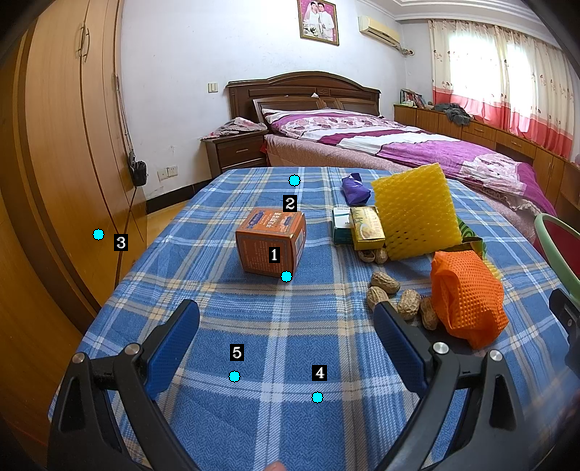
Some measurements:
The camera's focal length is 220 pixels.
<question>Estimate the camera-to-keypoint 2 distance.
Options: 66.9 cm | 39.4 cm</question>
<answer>39.4 cm</answer>
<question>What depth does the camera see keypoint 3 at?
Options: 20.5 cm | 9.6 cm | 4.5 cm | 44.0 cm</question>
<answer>44.0 cm</answer>
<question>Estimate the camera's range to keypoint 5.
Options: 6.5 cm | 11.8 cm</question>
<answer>11.8 cm</answer>
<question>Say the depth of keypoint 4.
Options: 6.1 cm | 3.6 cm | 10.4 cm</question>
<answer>10.4 cm</answer>
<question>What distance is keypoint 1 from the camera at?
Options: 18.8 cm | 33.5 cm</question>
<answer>18.8 cm</answer>
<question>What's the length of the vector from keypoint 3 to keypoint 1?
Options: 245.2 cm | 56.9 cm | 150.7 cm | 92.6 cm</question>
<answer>56.9 cm</answer>
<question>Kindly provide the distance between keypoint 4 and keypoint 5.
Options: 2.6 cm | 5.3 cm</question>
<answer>5.3 cm</answer>
